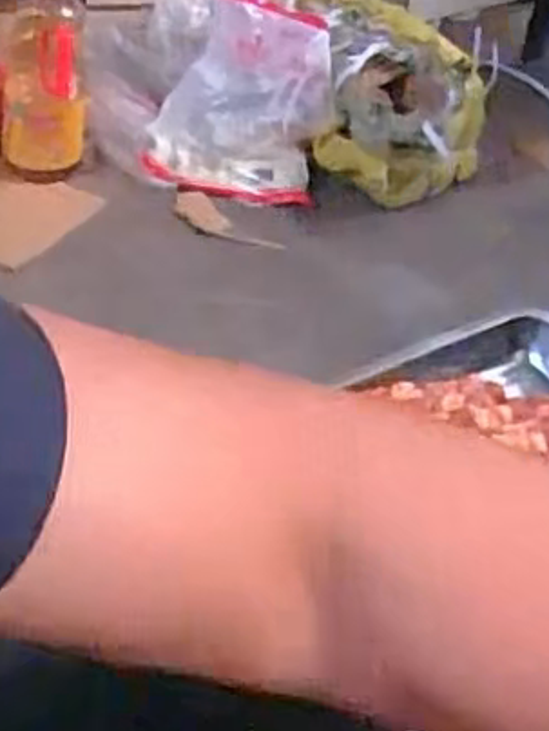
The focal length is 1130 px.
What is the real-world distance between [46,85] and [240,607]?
1.20 meters

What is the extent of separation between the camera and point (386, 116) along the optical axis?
138.7 centimetres

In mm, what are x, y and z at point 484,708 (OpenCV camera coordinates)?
(52, 83, 299)

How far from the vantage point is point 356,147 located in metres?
1.40

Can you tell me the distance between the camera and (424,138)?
138.4cm

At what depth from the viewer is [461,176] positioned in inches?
58.07

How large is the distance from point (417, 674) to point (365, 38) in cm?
128.7

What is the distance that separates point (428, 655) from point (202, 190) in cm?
126.4

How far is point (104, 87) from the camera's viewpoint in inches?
58.18

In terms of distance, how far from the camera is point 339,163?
1.43m

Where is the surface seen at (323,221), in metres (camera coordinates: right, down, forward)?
(0.066, -0.193, 1.499)

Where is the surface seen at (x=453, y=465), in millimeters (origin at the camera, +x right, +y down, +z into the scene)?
(44, 24, 287)

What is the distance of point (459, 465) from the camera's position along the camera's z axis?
28.8 cm

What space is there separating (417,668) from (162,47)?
1.32 metres

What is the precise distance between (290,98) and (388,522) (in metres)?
1.22

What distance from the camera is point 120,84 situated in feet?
4.86

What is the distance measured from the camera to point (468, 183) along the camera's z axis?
1503 millimetres
